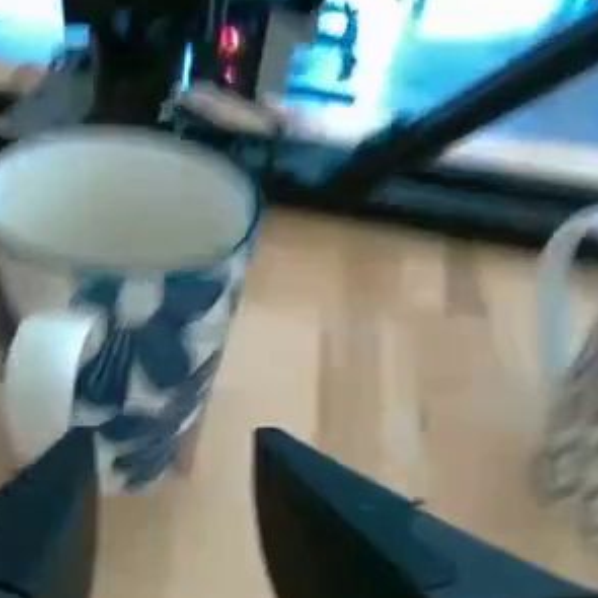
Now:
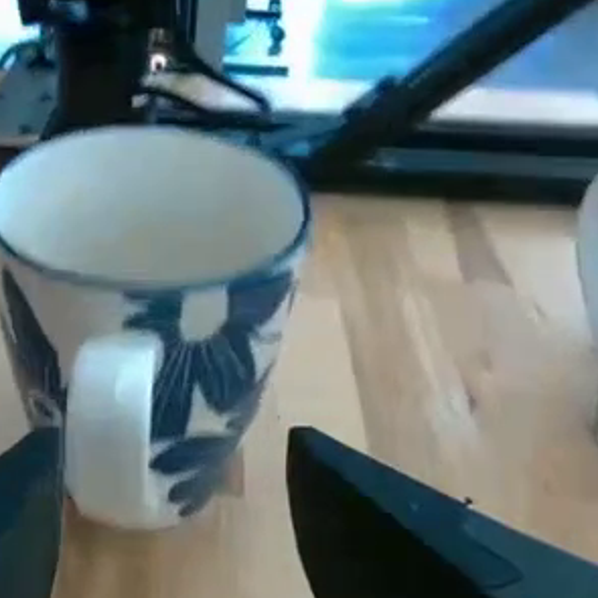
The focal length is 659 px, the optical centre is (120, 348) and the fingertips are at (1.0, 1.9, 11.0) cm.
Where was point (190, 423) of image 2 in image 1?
[129, 397]
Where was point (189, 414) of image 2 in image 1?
[127, 388]
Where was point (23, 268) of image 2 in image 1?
out of view
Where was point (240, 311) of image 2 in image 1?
[174, 296]
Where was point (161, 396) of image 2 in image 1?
[103, 367]
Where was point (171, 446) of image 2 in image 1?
[112, 417]
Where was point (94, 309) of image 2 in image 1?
[50, 277]
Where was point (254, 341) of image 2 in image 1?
[192, 328]
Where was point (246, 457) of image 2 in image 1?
[199, 445]
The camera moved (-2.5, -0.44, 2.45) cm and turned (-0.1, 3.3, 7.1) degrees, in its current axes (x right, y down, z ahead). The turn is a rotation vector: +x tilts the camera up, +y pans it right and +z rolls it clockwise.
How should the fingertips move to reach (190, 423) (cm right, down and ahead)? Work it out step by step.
Match in image 1: (129, 397)
Lens distortion: small
Without the rotation = (129, 397) rotated by (0.1, -3.3, -7.1) degrees = (97, 397)
Parallax in x = 97 - 190 = -93 px
Pixels from centre = 97 - 120 = -23 px
Depth = (focal length * move right - pixels from centre * move ahead) / parallax = (659 * (-2.5) - (-23) * 2.45) / (-93) = (-1647.5 - (-56.35)) / (-93) = -1591.15 / (-93) = 17.1 cm
Right of the camera = (x - centre x) * depth / focal length = (190 - 120) * 17.1 / 659 = 1.8 cm
Down from the camera = (y - centre y) * depth / focal length = (423 - 348) * 17.1 / 659 = 1.9 cm
From the fingertips = (right, down, depth) - fingertips = (1.8, 1.9, 17.1) - (1.0, 1.9, 11.0) = (0.8, 0.0, 6.1) cm
Between the fingers? no
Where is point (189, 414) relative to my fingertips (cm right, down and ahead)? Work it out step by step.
Match in image 1: (127, 388)
Lens distortion: small
Without the rotation = (127, 388) rotated by (0.1, -3.3, -7.1) degrees = (94, 388)
Parallax in x = 94 - 189 = -95 px
Pixels from centre = 94 - 120 = -26 px
Depth = (focal length * move right - pixels from centre * move ahead) / parallax = (659 * (-2.5) - (-26) * 2.45) / (-95) = (-1647.5 - (-63.7)) / (-95) = -1583.8 / (-95) = 16.7 cm
Right of the camera = (x - centre x) * depth / focal length = (189 - 120) * 16.7 / 659 = 1.7 cm
Down from the camera = (y - centre y) * depth / focal length = (414 - 348) * 16.7 / 659 = 1.7 cm
From the fingertips = (right, down, depth) - fingertips = (1.7, 1.7, 16.7) - (1.0, 1.9, 11.0) = (0.7, -0.2, 5.7) cm
Between the fingers? no
